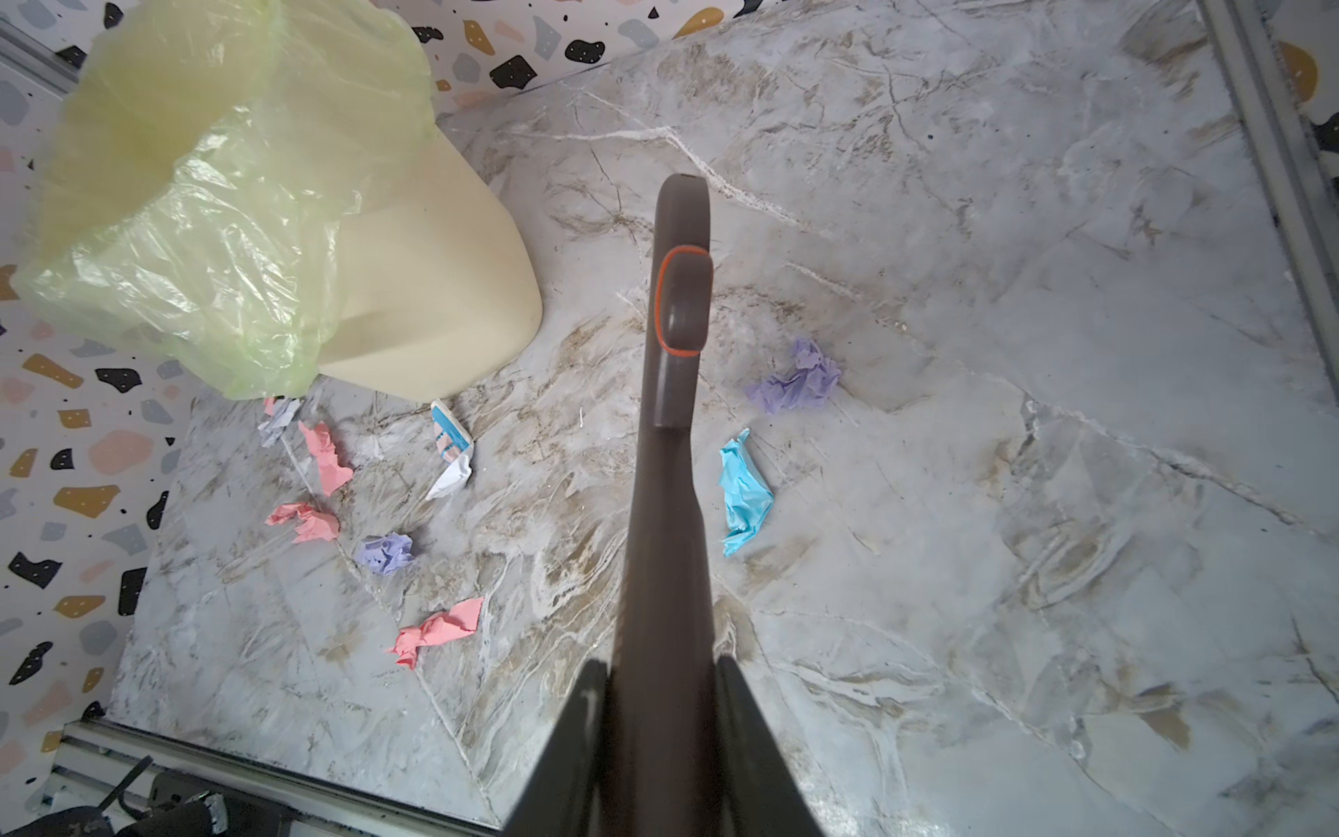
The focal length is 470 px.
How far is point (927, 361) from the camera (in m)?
0.34
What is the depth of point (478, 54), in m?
0.57
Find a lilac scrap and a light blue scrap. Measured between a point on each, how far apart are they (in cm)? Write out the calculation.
Lilac scrap: pixel (806, 388), depth: about 35.5 cm
Light blue scrap: pixel (750, 498), depth: about 35.0 cm
Difference across the image: about 8.8 cm
Depth difference = 35.5 - 35.0 = 0.5 cm
Total distance = sqrt(difference across the image^2 + depth difference^2) = sqrt(8.8^2 + 0.5^2) = 8.8 cm
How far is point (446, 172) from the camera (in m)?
0.36
